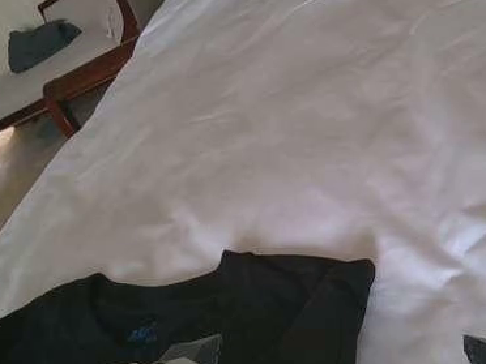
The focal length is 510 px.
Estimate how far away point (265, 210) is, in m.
0.480
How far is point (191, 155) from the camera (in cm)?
63.3
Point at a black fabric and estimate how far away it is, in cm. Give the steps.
Location: (35, 45)
Edge pixels: (8, 57), (68, 24)
Size in pixels = √((68 − 8)² + (57 − 24)²) = 68 px
Real size ≈ 44.9 cm
Depth = focal length × real size / size in pixels = 510 × 44.9 / 68 = 336.8 cm
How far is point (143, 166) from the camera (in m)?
0.675
